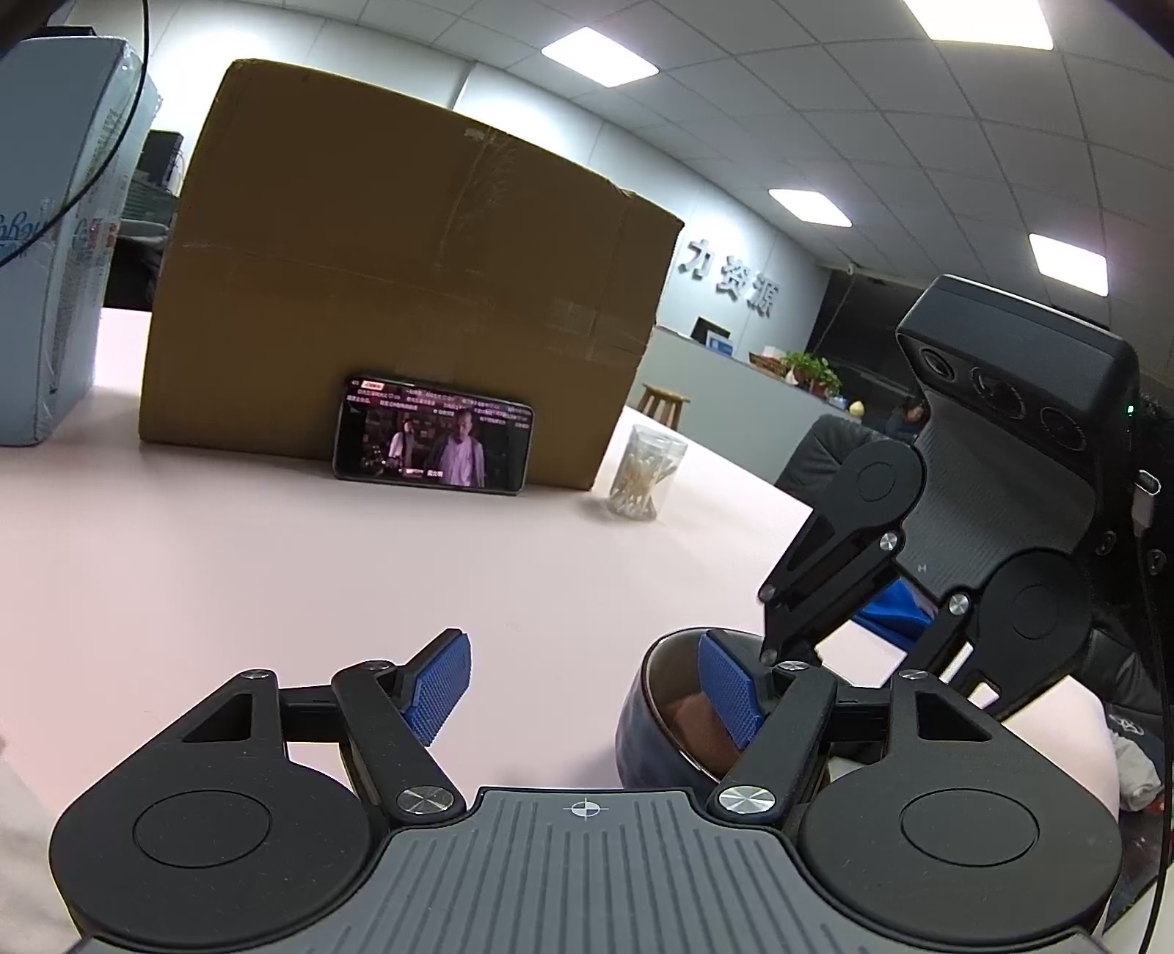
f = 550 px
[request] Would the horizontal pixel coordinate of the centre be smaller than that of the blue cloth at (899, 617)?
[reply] yes
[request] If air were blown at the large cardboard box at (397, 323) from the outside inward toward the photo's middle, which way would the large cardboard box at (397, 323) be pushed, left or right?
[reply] right
